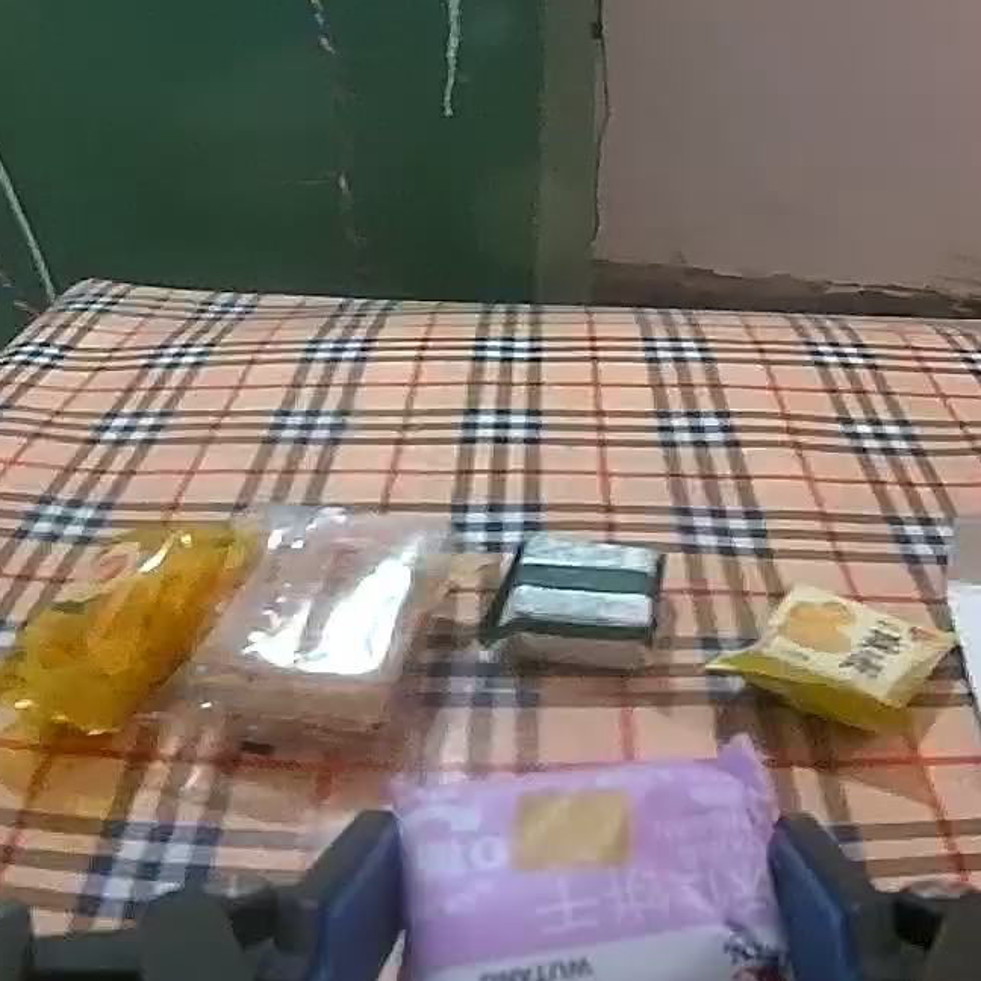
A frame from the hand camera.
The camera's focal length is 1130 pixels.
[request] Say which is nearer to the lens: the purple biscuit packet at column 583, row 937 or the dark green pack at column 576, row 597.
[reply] the purple biscuit packet
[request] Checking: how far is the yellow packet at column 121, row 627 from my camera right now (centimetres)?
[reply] 34.6 centimetres
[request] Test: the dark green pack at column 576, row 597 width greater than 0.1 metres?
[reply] no
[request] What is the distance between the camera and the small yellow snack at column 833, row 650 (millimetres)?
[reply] 381 millimetres
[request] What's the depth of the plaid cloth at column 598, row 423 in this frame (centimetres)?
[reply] 57.0 centimetres
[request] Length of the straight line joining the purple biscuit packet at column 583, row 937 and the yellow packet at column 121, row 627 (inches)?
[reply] 10.6 inches
